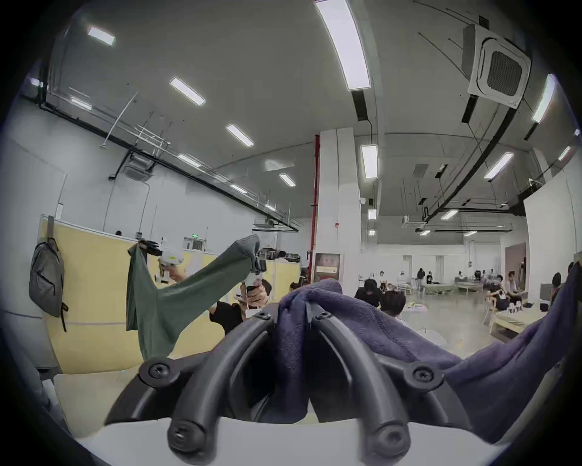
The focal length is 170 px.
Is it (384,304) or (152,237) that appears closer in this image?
(384,304)

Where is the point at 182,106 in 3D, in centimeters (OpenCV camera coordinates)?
(-323.0, -379.2, 353.6)

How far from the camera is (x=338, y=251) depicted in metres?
3.624

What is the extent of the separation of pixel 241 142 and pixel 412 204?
912.0 cm

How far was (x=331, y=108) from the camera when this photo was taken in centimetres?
368.2

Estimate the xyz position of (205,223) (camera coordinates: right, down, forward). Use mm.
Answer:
(-4571, -521, 8563)

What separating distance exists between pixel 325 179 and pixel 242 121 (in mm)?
3106

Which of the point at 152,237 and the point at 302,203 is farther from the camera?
the point at 302,203

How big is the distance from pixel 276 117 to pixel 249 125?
0.946 m

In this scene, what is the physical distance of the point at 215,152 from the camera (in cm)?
602.3

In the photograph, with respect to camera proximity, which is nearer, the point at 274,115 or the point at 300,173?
the point at 274,115

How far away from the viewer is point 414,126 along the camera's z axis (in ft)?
11.258

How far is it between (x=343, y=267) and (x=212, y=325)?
108.83 inches

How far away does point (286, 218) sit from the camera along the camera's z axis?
10256 millimetres

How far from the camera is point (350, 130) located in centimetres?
425.5

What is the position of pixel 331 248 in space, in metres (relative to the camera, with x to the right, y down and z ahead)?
(0.926, 0.357, 3.883)

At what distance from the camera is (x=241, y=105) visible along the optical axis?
150.13 inches

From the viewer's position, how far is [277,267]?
293.0 centimetres

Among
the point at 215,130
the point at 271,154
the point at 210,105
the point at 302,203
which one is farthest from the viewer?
the point at 302,203

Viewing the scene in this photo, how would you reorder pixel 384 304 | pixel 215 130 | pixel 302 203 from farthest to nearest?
pixel 302 203 > pixel 215 130 > pixel 384 304

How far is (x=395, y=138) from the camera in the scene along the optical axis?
13.337 ft

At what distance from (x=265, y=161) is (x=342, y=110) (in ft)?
11.329

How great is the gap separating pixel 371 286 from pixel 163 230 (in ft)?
27.685
